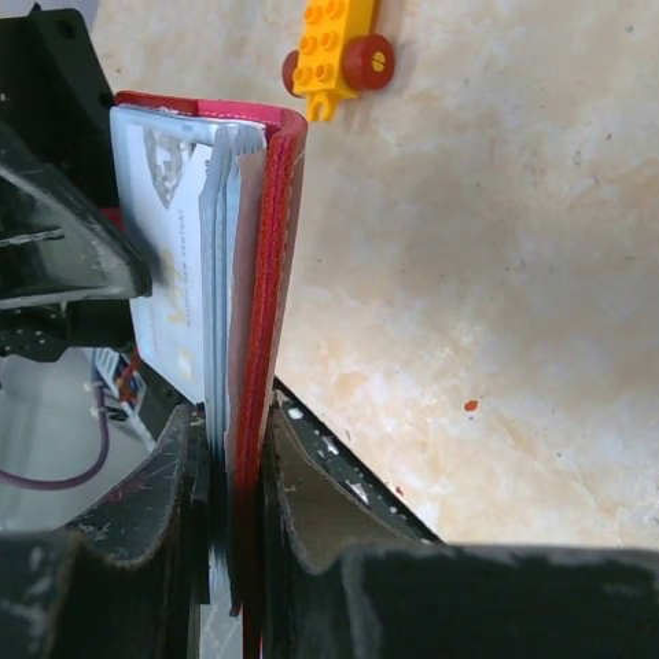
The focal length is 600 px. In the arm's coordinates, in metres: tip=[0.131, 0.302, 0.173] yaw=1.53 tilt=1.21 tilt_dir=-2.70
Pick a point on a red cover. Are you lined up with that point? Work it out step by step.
Red cover: at (278, 184)
Spot straight below the gripper: (532, 410)
Offset right in the picture ≈ 0.054 m, after correcting for the viewing angle (in raw pixels, the point is left of the landing spot)
Offset up in the picture ≈ 0.036 m
Picture right, in the arm's axes = (cos(yaw), sin(yaw)) = (cos(1.53), sin(1.53)) = (0.041, 0.999)
Picture up, in the arm's axes = (-sin(yaw), cos(yaw)) = (-0.999, 0.041)
Move = offset right × picture right + offset up × picture up = 0.054 × (0.041, 0.999) + 0.036 × (-0.999, 0.041) = (-0.034, 0.055) m
Goal = tip + move = (0.131, 0.302) + (-0.034, 0.055) = (0.097, 0.357) m
Distance to move = √((-0.034)² + 0.055²) = 0.065 m
Lined up (within 0.02 m)? 0.065 ≥ 0.02, so no
